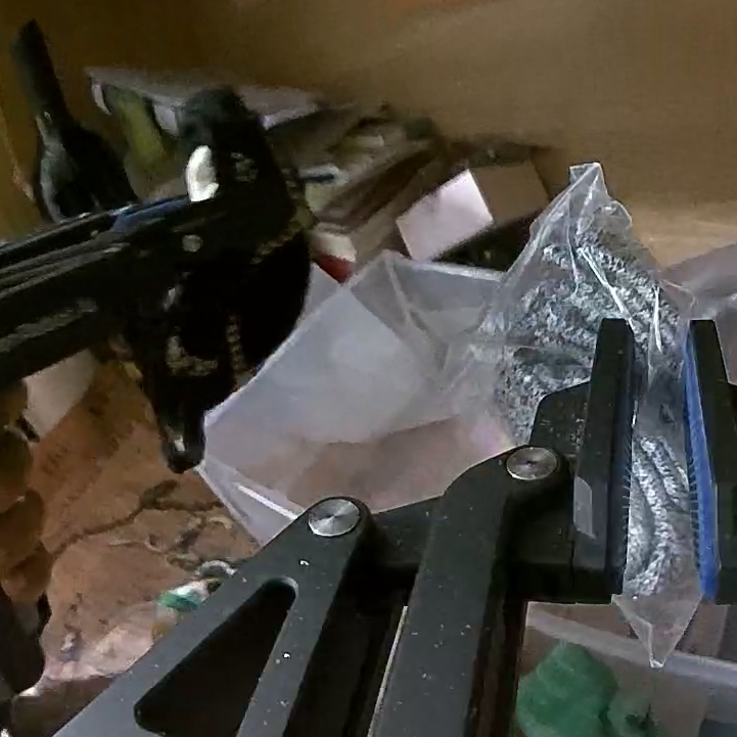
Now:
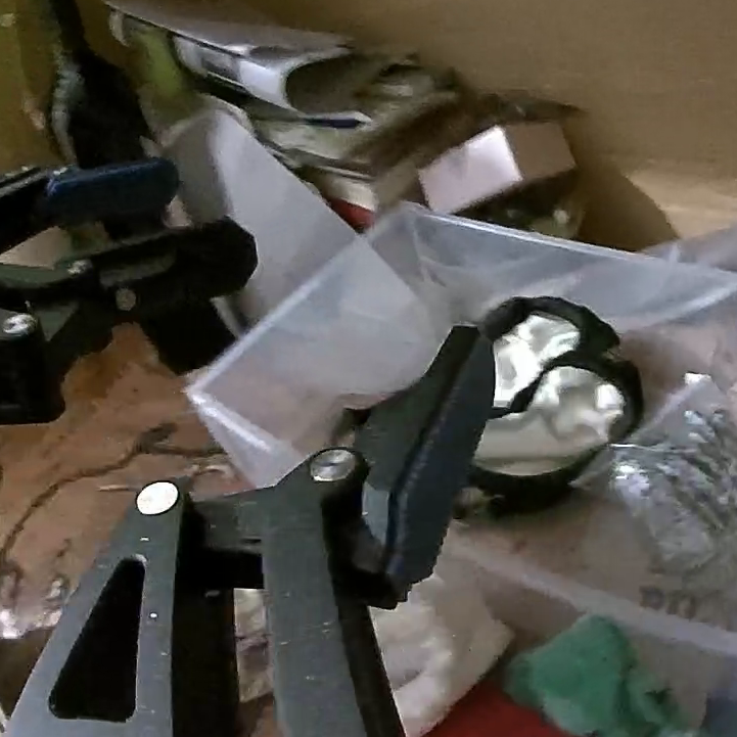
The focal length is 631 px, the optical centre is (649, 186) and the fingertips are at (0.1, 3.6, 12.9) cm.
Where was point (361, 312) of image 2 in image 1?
[349, 361]
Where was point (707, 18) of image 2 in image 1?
[667, 47]
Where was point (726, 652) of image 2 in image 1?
[704, 677]
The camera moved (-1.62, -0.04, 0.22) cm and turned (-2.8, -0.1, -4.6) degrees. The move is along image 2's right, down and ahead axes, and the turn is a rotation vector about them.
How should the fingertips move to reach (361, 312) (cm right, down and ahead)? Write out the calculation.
In image 1: (349, 361)
Lens distortion: too large to triangulate
Estimated depth: about 29.2 cm
Right of the camera: about -14.6 cm
Down from the camera: about 6.4 cm
Offset = (right, down, depth) - fingertips = (-14.6, 6.4, 29.2) - (0.1, 3.6, 12.9) = (-14.7, 2.8, 16.3) cm
If I closed now, would that point be between the fingertips? no
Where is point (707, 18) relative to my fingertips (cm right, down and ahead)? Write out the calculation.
In image 1: (667, 47)
Lens distortion: too large to triangulate
Estimated depth: about 34.5 cm
Right of the camera: about 3.3 cm
Down from the camera: about -9.4 cm
Offset = (right, down, depth) - fingertips = (3.3, -9.4, 34.5) - (0.1, 3.6, 12.9) = (3.2, -13.0, 21.6) cm
If I closed now, would that point be between the fingertips? no
